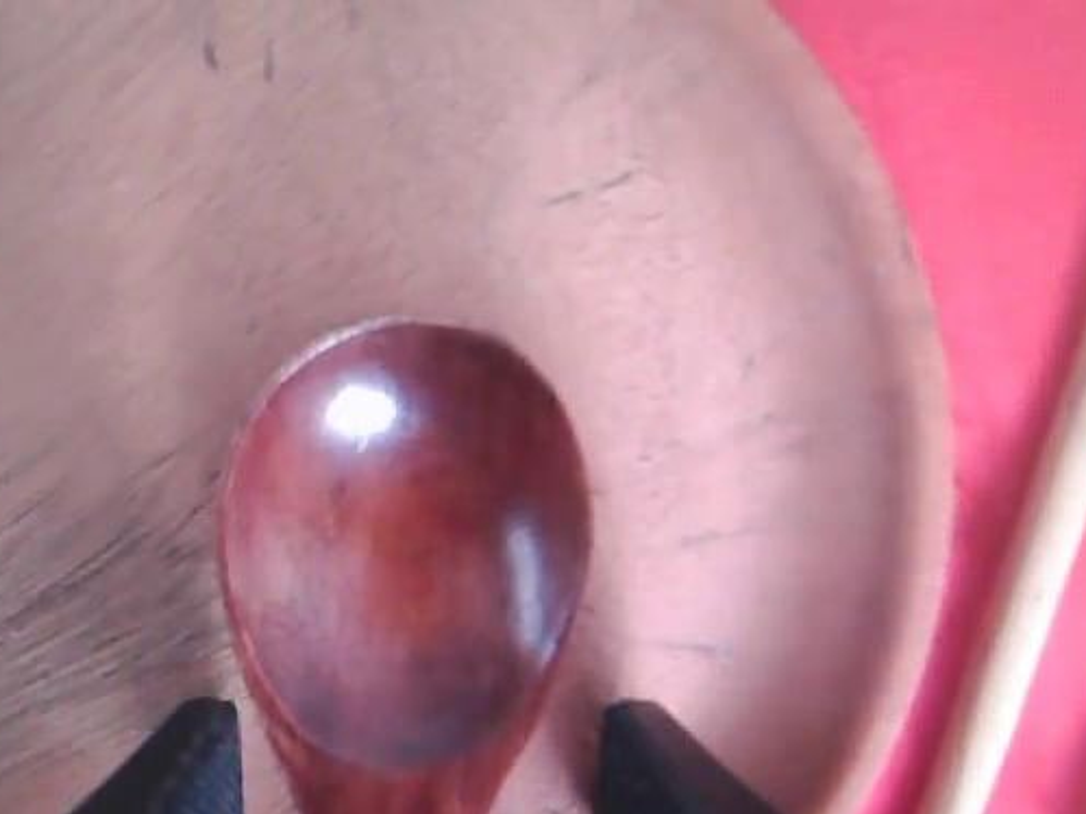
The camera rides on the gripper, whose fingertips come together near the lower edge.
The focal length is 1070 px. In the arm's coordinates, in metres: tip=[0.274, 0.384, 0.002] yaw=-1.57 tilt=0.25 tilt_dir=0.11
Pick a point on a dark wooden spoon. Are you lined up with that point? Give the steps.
Dark wooden spoon: pixel (403, 547)
Going straight down, the gripper lands at: (430, 780)
Offset right in the picture ≈ -0.003 m
Offset up in the picture ≈ 0.027 m
Picture right, in the arm's axes = (cos(yaw), sin(yaw)) = (cos(-1.57), sin(-1.57)) = (0.001, -1.000)
Picture up, in the arm's axes = (-sin(yaw), cos(yaw)) = (1.000, 0.001)
Move = offset right · picture right + offset up · picture up = -0.003 · (0.001, -1.000) + 0.027 · (1.000, 0.001) = (0.027, 0.003) m
New position = tip + move = (0.274, 0.384) + (0.027, 0.003) = (0.301, 0.387) m
Length of the move = √(0.027² + 0.003²) = 0.027 m
Lined up (within 0.02 m)? 0.027 ≥ 0.02, so no
